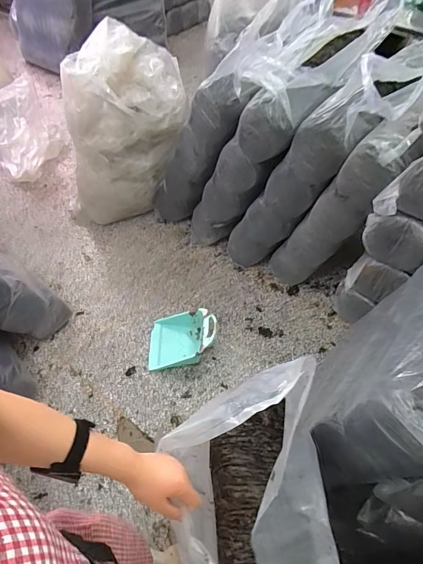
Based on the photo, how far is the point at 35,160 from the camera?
2.204 meters

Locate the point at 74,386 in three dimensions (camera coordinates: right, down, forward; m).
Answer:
(-0.559, 0.425, 1.427)

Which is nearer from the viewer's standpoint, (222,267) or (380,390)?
(380,390)

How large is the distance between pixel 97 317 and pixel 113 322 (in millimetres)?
77

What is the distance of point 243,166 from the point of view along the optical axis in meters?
1.534

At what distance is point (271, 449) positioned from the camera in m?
0.753

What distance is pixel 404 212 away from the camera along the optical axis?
1240 mm

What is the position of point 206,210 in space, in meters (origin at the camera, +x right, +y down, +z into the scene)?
(-0.034, -0.316, 1.815)

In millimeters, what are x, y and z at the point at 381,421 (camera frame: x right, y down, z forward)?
(316, 267, 702)

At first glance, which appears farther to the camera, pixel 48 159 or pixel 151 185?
pixel 48 159

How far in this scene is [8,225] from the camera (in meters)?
2.028

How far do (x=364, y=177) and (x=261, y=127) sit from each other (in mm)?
383

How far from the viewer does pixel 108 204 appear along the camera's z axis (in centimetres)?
190.3

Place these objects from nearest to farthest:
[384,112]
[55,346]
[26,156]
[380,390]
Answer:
[380,390], [384,112], [55,346], [26,156]

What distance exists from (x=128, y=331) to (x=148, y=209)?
2.342ft

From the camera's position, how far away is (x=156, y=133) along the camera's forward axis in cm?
172.0

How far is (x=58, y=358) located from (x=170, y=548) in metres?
0.860

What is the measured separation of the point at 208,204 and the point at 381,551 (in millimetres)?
1440

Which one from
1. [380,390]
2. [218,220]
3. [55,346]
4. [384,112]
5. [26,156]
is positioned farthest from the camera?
[26,156]

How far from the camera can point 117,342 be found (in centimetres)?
157.7

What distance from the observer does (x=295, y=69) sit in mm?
1426

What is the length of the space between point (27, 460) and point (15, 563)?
0.227 meters

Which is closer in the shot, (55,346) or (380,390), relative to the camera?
(380,390)
